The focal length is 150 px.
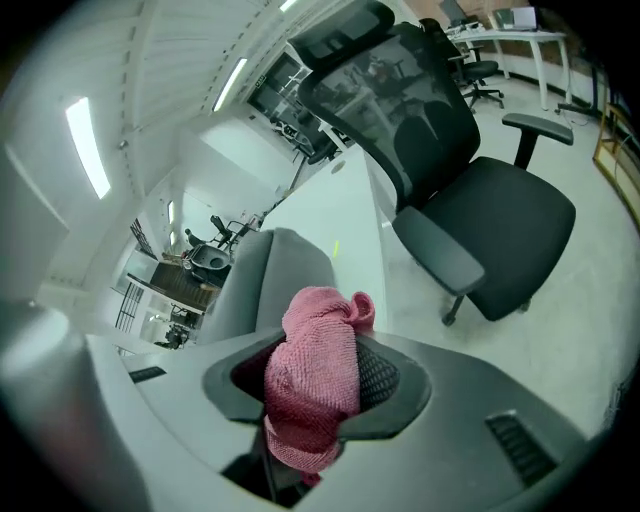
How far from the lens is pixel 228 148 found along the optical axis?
8.440ft

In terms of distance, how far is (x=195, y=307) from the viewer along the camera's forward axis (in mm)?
3768

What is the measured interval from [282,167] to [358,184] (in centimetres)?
399.8

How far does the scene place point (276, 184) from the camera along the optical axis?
3.293 m

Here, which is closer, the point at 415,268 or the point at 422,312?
the point at 422,312

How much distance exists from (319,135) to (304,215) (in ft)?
7.681

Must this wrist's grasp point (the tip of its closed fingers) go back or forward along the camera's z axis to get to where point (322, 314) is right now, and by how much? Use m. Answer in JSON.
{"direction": "back", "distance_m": 0.033}

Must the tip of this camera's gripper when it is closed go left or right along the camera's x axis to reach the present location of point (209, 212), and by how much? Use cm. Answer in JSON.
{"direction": "left", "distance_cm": 328.6}

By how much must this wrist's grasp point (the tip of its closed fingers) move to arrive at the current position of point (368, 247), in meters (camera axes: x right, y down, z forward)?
(0.083, -0.062, 0.112)

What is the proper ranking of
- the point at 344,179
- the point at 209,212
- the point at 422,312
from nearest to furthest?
1. the point at 344,179
2. the point at 422,312
3. the point at 209,212

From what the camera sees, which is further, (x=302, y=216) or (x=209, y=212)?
(x=209, y=212)

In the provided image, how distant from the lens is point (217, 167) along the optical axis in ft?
8.856

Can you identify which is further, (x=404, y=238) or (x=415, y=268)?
(x=415, y=268)

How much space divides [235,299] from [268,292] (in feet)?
0.108

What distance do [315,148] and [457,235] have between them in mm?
2530

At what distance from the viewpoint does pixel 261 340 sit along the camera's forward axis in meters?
0.076

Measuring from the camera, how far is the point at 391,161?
0.404m

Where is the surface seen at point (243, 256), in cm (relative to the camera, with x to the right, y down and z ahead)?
(-8.5, 0.4, 16.4)

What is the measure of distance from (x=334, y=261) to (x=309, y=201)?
0.953ft

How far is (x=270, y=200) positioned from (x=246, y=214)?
2.224 feet

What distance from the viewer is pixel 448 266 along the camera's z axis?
0.720 feet

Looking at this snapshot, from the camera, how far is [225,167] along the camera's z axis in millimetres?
2698

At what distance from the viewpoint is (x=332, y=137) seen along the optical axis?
1308 millimetres

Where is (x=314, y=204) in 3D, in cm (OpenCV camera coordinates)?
(-0.8, -14.5, 43.8)

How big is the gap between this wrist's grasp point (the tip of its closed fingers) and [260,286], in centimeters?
6.8

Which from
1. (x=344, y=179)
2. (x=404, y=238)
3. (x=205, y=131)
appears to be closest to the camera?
(x=404, y=238)

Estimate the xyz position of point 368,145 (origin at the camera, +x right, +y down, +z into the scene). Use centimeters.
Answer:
(15.3, -32.1, 38.2)
